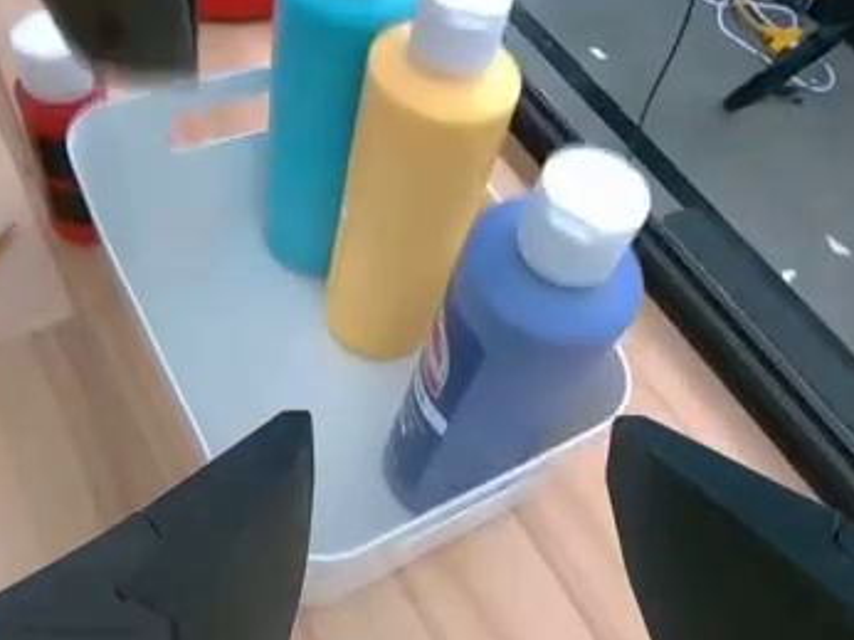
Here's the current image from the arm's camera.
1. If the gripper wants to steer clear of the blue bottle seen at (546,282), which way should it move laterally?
left
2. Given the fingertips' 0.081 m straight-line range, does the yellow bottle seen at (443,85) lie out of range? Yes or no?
yes
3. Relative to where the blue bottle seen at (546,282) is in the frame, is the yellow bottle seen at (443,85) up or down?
up
